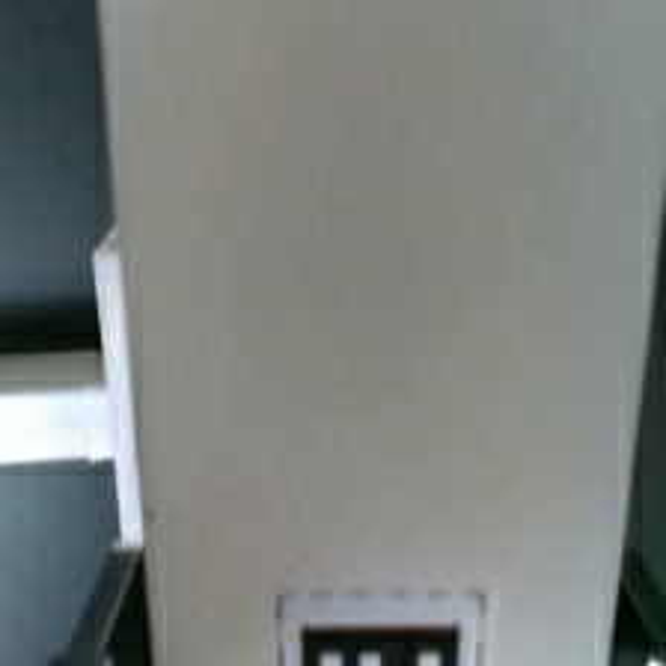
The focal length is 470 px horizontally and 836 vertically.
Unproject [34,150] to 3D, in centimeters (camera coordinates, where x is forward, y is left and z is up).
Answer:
(22.6, 14.6, 4.8)

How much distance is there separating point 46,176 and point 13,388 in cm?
6.2

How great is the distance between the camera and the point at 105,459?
25.1 cm

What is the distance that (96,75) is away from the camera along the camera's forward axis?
222 mm

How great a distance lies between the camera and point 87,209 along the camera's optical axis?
23.3 centimetres

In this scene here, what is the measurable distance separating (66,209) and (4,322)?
49 mm

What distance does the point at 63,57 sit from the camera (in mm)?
220

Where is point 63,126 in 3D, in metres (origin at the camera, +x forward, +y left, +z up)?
(0.225, 0.131, 0.054)

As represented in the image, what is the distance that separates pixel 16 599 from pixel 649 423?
375mm

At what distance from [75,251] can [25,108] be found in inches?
1.68

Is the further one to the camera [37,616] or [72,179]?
[37,616]

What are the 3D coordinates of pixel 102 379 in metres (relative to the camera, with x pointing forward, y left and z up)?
(0.238, 0.119, -0.015)

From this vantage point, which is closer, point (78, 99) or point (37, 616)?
point (78, 99)

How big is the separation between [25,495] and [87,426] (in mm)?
51

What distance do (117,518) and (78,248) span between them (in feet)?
0.288

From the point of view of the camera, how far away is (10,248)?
23.3cm

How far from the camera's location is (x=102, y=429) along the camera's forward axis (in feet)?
0.793

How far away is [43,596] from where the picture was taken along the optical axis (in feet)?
0.887

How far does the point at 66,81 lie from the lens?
0.222 m

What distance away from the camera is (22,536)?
26.2 cm
